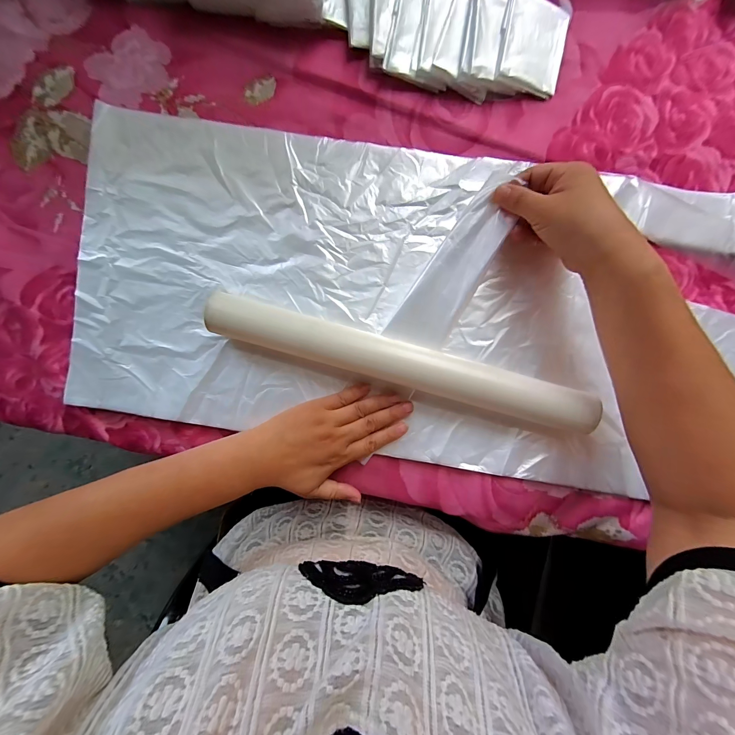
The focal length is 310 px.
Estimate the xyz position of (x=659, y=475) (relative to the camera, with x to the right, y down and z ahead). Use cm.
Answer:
(21.2, 7.9, 22.7)

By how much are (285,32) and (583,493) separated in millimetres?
560

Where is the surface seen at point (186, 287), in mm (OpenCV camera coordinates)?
(-187, -82, 322)

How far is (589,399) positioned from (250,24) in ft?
1.620

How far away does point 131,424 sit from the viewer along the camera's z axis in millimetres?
335

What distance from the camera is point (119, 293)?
1.051 ft

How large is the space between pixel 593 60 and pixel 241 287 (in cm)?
41.9

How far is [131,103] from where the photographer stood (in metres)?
0.325

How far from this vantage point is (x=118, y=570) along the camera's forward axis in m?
0.903

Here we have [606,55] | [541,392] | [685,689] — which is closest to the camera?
[685,689]

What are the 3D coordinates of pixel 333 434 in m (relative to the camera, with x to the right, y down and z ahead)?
(-0.032, 0.063, 0.294)

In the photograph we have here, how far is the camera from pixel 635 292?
8.86 inches

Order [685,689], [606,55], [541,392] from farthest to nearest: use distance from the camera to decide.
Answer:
[606,55]
[541,392]
[685,689]

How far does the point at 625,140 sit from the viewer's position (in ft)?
1.017

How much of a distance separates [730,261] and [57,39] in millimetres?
708

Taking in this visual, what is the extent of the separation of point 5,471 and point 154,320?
1.139m

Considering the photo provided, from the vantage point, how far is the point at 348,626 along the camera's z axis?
21.0 centimetres

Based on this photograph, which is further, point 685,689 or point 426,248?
point 426,248

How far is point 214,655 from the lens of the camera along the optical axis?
0.184 metres

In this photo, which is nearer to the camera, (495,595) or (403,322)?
(403,322)

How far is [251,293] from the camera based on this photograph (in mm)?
317

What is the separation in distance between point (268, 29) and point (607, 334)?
0.441m

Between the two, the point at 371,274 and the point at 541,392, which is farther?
the point at 371,274
